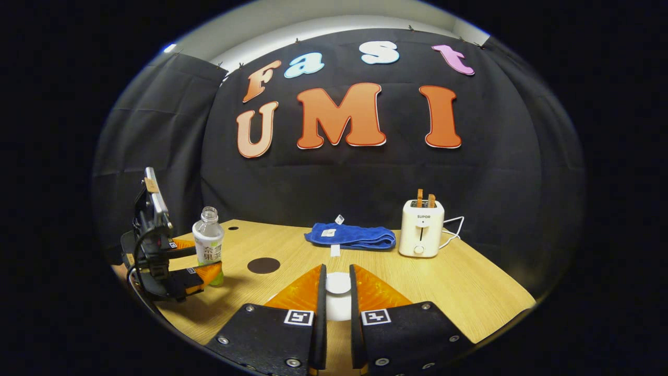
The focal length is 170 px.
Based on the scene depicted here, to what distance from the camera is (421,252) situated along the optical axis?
0.38 m

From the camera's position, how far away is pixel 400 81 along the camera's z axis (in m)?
0.49

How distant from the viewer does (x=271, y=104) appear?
0.68 meters

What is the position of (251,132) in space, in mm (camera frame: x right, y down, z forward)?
(-433, -348, 734)

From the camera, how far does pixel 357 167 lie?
61.5 cm

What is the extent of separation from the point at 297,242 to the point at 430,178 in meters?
0.55

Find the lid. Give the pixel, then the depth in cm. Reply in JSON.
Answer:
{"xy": [339, 282], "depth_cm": 12.0}

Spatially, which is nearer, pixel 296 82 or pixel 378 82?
pixel 378 82

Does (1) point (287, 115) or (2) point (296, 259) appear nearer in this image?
(2) point (296, 259)

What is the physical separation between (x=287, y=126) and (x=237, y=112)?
0.46m

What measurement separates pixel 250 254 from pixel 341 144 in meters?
0.55

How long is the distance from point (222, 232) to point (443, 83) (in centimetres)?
88.1

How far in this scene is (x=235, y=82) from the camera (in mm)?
783

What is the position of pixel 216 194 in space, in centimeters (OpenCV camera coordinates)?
(-75.5, 1.3, 86.5)

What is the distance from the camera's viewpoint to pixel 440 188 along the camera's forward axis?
1.738 feet

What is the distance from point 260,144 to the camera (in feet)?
2.36

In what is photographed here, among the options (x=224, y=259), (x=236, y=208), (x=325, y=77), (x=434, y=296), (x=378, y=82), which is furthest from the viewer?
(x=236, y=208)

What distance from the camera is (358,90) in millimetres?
554
